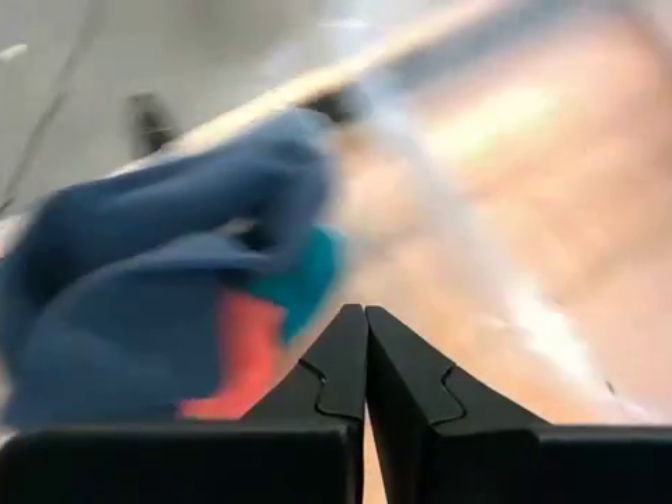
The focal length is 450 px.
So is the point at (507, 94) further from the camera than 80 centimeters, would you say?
No
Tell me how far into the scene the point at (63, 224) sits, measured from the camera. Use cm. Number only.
21.6
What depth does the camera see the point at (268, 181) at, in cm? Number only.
22.7
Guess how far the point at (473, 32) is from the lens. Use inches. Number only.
13.4
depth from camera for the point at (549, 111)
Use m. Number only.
0.330
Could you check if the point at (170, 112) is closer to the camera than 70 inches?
Yes
